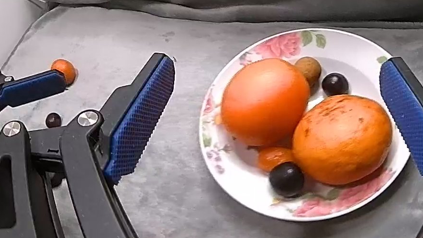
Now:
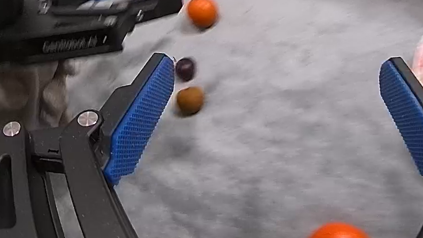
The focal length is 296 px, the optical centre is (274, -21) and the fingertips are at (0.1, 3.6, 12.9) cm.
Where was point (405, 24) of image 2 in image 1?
[216, 64]
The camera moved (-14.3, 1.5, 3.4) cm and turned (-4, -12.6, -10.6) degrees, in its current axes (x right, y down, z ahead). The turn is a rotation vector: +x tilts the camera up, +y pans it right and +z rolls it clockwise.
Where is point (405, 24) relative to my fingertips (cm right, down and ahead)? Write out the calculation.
Same point in image 1: (216, 64)
Lens distortion: too large to triangulate
Depth: about 28.7 cm
Right of the camera: about 13.7 cm
Down from the camera: about 4.7 cm
From the fingertips = (right, down, depth) - fingertips = (13.7, 4.7, 28.7) - (0.1, 3.6, 12.9) = (13.6, 1.1, 15.8) cm
Is that point where the fingertips would close? no
